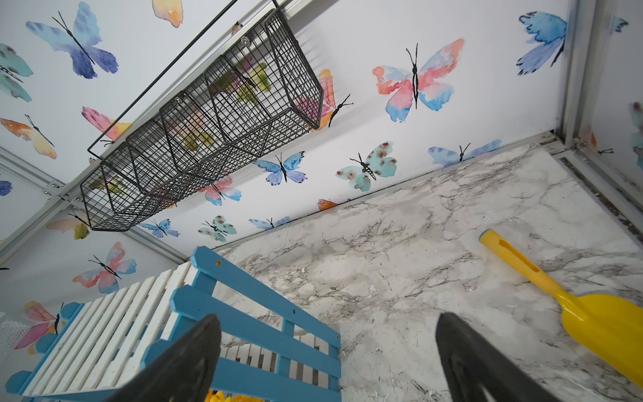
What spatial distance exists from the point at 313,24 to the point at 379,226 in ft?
1.205

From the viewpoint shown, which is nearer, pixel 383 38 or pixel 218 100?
pixel 383 38

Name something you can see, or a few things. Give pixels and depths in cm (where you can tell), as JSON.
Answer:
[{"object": "yellow scoop", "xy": [591, 313]}, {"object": "shelves", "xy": [114, 323], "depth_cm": 24.8}]

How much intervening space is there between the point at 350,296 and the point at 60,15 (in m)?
0.685

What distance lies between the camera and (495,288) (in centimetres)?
32.1

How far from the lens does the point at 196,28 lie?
1.242 feet

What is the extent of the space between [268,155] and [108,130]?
1.212ft

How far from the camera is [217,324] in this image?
0.097m

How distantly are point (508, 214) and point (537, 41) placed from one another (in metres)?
0.256

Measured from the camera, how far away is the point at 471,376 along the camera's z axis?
7.8cm

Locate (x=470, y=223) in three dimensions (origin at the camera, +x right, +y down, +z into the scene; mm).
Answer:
(257, 39, 394)

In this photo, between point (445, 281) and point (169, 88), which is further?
point (169, 88)

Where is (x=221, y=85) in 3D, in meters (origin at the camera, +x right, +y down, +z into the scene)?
(-0.194, -0.204, 0.431)

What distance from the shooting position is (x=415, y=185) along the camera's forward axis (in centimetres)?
50.7

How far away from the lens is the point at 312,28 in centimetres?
36.3

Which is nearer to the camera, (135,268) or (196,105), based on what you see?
(196,105)

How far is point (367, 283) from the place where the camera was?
16.79 inches

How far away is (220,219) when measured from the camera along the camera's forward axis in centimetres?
72.0
